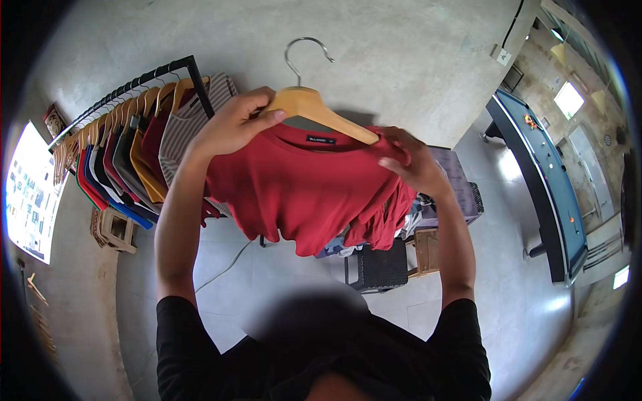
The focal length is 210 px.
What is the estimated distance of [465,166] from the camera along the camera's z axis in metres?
1.97

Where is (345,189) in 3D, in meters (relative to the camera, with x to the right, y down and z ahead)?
(0.049, -0.023, 0.475)

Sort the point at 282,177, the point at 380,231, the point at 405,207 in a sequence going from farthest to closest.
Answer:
the point at 405,207 > the point at 380,231 > the point at 282,177

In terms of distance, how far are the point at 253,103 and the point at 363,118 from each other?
0.90 meters

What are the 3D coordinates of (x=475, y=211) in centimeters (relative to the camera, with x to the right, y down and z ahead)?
(93.2, 7.5, 101.3)

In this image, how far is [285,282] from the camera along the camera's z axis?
52.48 inches

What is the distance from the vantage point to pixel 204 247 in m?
1.39

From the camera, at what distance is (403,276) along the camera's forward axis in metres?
1.03

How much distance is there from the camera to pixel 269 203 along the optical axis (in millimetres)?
532

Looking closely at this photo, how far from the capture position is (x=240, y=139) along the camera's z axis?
9.39 inches

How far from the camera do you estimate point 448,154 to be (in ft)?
3.86

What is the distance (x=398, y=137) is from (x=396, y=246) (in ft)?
2.91

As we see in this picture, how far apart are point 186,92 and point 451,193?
2.634 feet

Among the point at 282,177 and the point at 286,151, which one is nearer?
the point at 286,151

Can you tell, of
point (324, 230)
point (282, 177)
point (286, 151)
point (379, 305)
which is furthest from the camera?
point (379, 305)

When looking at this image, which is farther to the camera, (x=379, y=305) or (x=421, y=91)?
(x=379, y=305)

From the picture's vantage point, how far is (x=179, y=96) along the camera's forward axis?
0.48 meters

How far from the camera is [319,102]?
0.25 meters

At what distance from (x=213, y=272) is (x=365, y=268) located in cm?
108.9

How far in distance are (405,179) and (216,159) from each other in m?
0.34

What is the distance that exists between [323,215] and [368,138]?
32.0cm

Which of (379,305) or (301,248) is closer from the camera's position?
(301,248)

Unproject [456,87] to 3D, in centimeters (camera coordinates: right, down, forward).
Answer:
(68.8, -57.9, 78.2)
